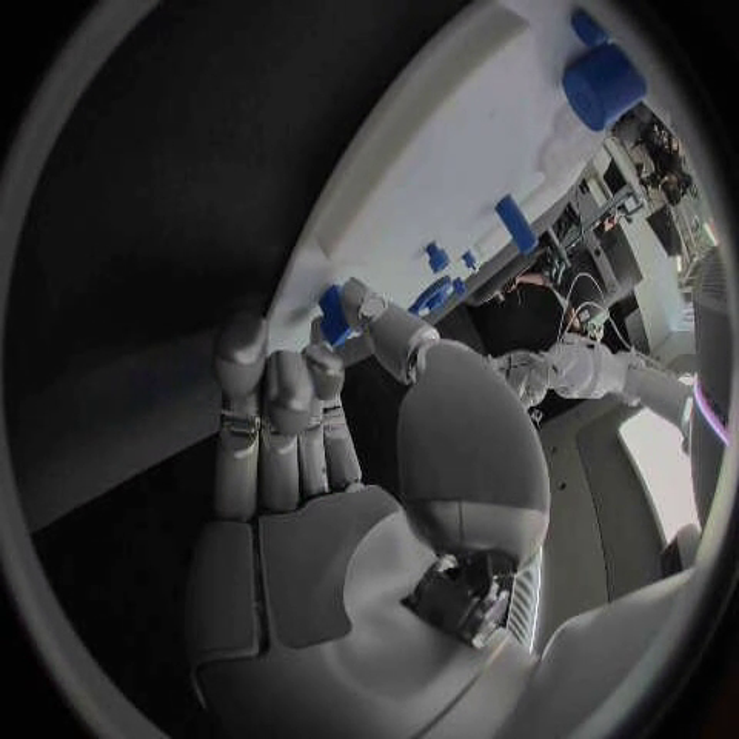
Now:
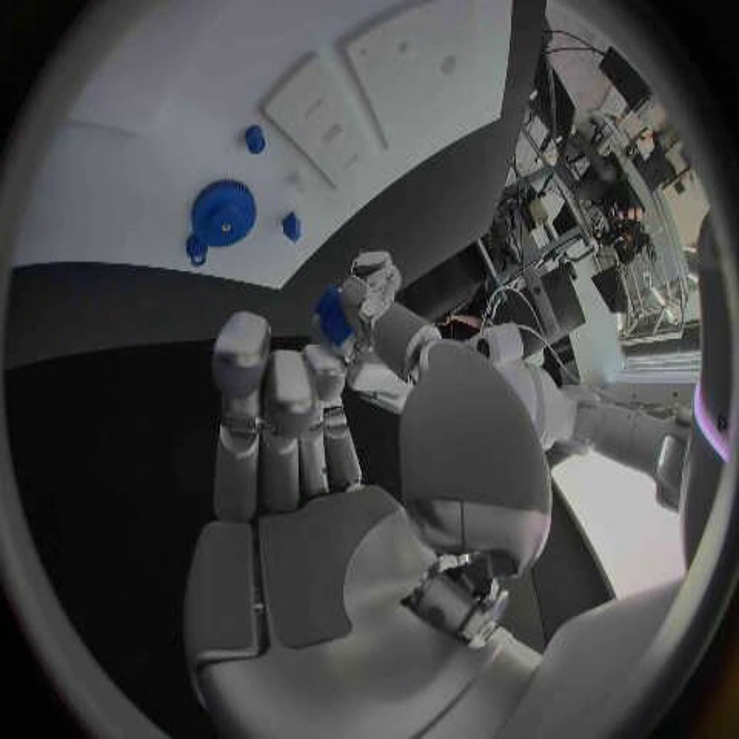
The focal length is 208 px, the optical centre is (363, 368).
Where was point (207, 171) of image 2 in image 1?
[438, 274]
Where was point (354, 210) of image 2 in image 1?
[485, 259]
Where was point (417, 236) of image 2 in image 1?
[510, 251]
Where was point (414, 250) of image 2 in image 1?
[505, 257]
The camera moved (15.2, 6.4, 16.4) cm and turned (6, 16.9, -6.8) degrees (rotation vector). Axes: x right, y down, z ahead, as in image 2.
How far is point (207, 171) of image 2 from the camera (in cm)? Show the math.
Same point in image 1: (438, 274)
Lens distortion: too large to triangulate
Depth ≈ 10.8 cm
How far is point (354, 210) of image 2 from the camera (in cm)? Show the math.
Same point in image 1: (485, 259)
Lens distortion: too large to triangulate
Depth ≈ 24.8 cm
